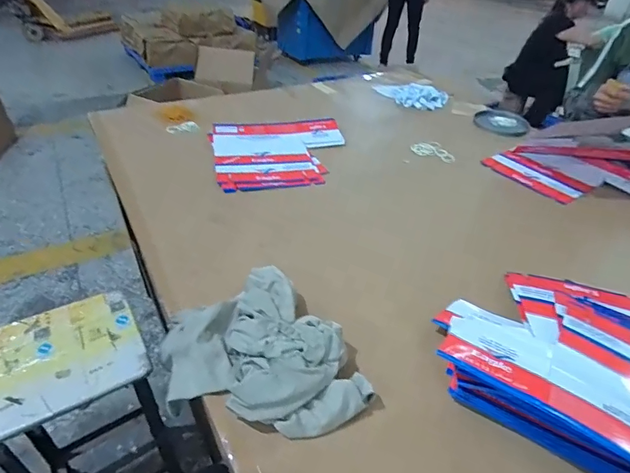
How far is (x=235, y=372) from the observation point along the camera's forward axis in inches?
20.68

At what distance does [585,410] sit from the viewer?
0.438 metres

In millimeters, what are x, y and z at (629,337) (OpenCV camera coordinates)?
(455, 146, 585)

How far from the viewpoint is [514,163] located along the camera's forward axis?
3.543 ft

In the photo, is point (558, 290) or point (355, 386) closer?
point (355, 386)

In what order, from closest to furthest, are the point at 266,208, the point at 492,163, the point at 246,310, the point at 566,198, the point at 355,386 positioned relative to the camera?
the point at 355,386 < the point at 246,310 < the point at 266,208 < the point at 566,198 < the point at 492,163

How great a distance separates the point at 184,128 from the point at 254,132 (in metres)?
0.200

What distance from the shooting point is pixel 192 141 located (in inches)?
46.34

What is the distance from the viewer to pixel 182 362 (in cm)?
54.2

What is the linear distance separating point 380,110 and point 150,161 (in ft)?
2.403

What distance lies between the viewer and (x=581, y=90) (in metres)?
1.227

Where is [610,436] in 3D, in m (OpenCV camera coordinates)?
(0.304, 0.206, 0.416)

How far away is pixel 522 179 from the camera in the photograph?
1019 millimetres

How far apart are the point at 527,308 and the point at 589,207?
0.460m

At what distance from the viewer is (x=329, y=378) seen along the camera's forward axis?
0.504m

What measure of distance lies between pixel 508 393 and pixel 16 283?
1780 mm

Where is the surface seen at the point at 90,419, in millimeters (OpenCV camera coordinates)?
(-667, 543, 1202)

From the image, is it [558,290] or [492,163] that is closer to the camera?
[558,290]

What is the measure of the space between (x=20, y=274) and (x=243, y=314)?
1527mm

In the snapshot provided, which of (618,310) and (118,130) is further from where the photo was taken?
(118,130)

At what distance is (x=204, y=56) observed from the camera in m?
2.433

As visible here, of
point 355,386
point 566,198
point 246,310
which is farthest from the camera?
point 566,198

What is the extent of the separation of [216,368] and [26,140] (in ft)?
8.266
